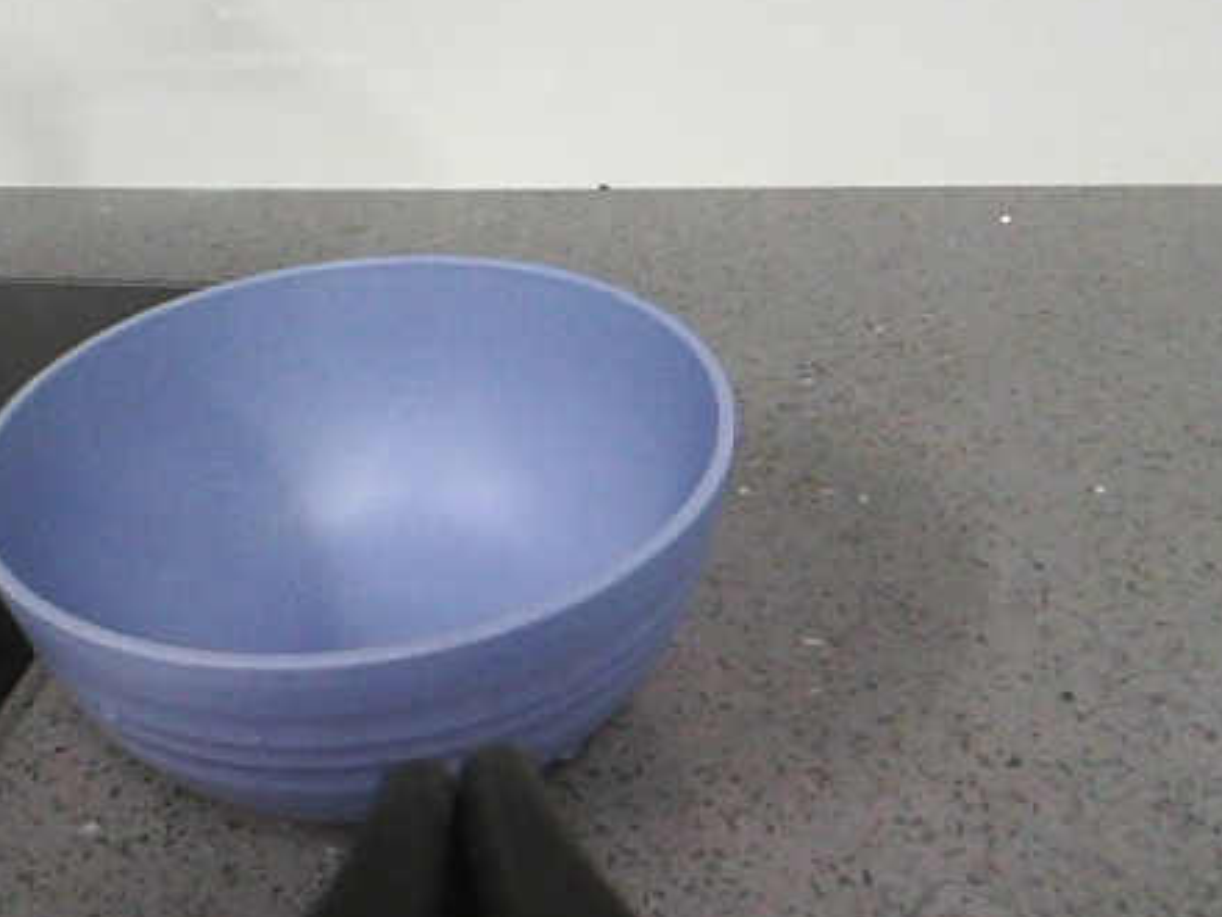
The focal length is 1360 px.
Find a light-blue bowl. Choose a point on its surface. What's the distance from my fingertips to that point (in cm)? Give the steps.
Where the fingertips would meet: pixel (474, 854), depth ~ 11.7 cm
Light-blue bowl: pixel (329, 526), depth ~ 32.9 cm
Forward = object depth - fingertip depth = 32.9 - 11.7 = 21.2 cm
Right of the fingertips ~ -3.4 cm
Down from the fingertips ~ -2.2 cm
Straight-line distance = sqrt(forward**2 + right**2 + down**2) = sqrt(21.2**2 + (-3.4)**2 + (-2.2)**2) = 21.6 cm
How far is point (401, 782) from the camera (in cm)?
10.6
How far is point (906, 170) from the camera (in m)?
0.525
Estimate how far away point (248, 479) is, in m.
0.318
